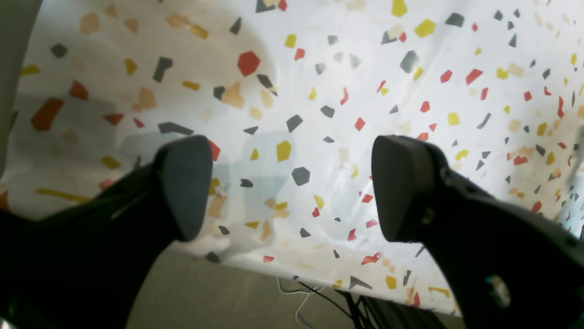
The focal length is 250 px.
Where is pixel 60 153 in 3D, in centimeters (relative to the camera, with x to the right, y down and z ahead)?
(-13.4, -0.8, 13.9)

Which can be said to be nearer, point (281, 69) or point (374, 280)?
point (281, 69)

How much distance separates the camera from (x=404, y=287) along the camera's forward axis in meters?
0.229

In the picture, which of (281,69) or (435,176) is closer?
(435,176)

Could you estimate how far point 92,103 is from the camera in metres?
0.137

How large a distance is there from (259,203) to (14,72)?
15.6 centimetres

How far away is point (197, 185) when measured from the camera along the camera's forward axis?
0.315 ft

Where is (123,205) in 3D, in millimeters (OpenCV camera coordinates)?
(-43, 10, 62)

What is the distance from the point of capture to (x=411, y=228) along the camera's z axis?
0.265ft

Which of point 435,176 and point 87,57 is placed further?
point 87,57

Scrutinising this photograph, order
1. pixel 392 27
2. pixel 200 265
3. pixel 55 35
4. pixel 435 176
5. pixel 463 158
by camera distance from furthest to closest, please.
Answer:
1. pixel 200 265
2. pixel 463 158
3. pixel 392 27
4. pixel 55 35
5. pixel 435 176

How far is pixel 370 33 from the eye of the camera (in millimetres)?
164

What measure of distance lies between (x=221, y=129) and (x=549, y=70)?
0.269 metres

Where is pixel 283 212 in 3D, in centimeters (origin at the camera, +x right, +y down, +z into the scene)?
(-1.0, 3.5, 19.0)

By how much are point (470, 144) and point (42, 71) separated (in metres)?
0.293

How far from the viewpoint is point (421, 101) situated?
187 millimetres

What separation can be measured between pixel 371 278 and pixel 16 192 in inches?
9.87

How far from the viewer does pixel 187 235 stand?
0.088m

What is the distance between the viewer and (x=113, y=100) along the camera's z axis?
5.53 inches

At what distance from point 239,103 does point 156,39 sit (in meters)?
0.056

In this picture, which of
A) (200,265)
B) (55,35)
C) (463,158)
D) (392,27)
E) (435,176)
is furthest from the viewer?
(200,265)

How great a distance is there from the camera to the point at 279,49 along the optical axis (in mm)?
155

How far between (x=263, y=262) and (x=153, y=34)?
0.160 m
